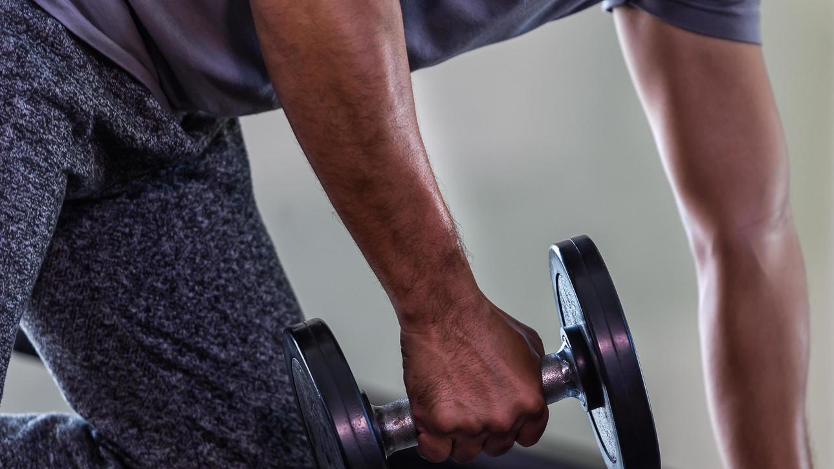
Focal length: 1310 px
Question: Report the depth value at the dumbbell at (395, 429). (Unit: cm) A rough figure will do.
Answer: It's roughly 92 cm from the lens.

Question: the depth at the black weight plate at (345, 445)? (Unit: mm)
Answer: About 874 mm from the camera.

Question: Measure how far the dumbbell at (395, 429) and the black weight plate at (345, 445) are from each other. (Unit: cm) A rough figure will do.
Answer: roughly 6 cm

